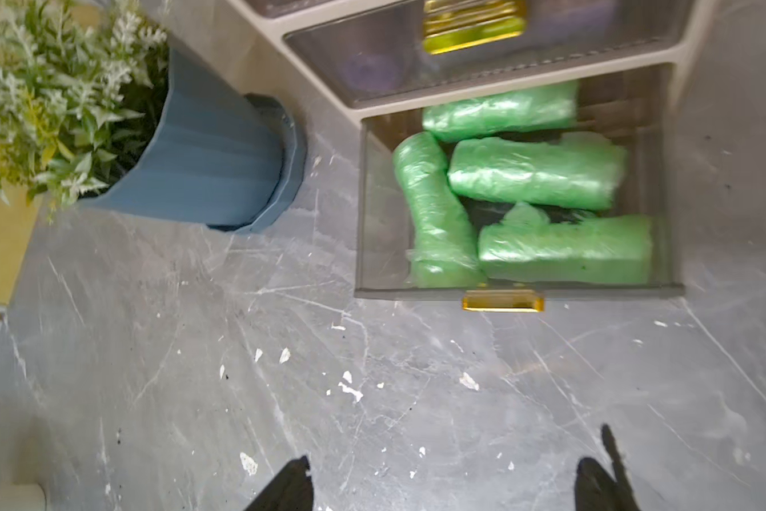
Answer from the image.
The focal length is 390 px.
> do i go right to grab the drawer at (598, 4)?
yes
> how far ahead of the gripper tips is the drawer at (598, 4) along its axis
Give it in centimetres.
~13.3 centimetres
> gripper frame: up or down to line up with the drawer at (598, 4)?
up
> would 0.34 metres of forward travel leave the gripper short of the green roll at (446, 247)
no
